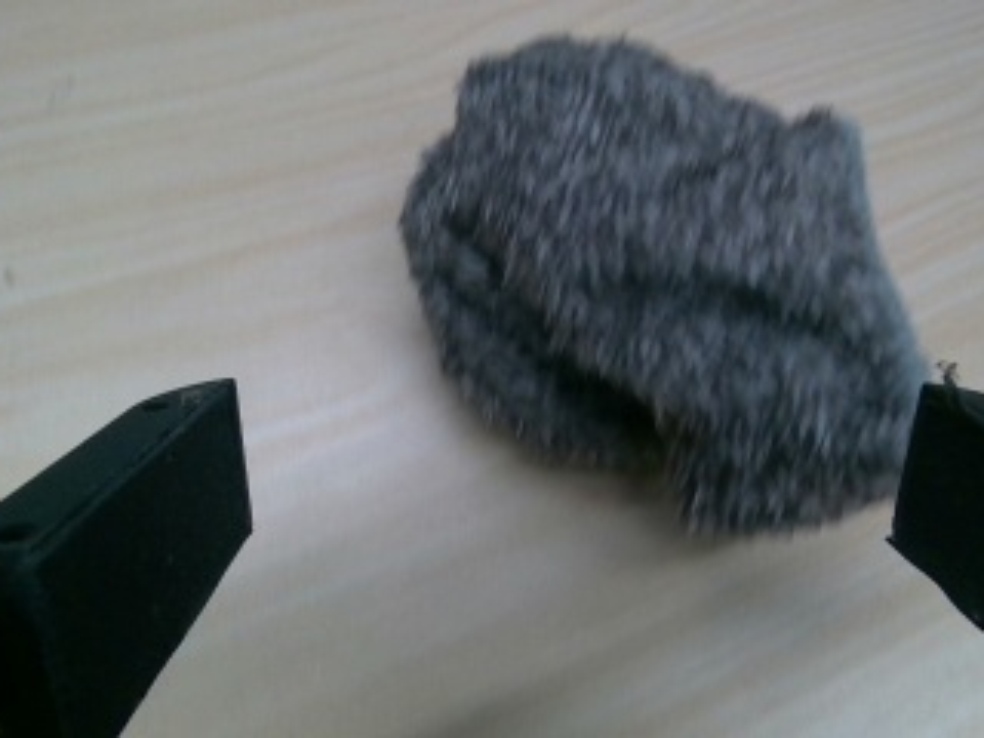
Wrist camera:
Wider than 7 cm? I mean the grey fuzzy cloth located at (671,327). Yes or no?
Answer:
yes
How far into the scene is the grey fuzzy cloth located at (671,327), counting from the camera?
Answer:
Looking through the camera, the grey fuzzy cloth located at (671,327) is about 13.1 cm away.
